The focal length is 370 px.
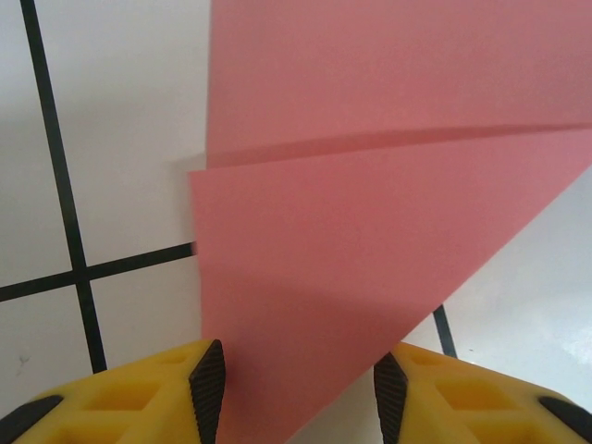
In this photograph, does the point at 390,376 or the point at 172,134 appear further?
the point at 172,134

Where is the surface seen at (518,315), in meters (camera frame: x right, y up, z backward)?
(0.071, -0.029, -0.114)

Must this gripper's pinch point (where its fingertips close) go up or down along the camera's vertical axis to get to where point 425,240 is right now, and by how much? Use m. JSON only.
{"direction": "up", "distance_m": 0.029}

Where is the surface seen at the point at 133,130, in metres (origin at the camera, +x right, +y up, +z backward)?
(-0.048, 0.028, -0.110)

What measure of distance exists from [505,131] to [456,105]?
0.017 metres

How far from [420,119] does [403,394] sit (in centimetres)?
7.8

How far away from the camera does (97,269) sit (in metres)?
0.104

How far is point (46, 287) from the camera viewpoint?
0.103 m

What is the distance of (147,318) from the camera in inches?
4.11

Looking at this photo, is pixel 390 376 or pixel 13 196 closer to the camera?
pixel 390 376

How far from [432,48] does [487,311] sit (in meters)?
0.084

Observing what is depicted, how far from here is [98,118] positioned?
0.357ft

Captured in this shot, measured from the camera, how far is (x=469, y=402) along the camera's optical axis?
0.072m

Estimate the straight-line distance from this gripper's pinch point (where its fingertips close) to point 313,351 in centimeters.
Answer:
0.5

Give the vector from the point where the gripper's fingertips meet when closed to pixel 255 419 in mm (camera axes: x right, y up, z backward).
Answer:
(-12, -18, -3)

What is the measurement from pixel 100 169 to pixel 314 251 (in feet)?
0.222

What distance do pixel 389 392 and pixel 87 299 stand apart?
8.5cm

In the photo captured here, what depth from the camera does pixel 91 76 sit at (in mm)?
110

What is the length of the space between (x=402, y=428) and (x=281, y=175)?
2.75 inches

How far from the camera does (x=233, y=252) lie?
10.4 cm

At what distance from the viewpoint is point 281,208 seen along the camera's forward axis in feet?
0.344

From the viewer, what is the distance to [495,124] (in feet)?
0.371

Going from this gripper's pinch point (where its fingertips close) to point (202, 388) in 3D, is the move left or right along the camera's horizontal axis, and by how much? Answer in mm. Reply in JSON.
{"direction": "left", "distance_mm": 21}

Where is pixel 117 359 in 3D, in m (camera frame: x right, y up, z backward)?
(-0.050, -0.038, -0.102)
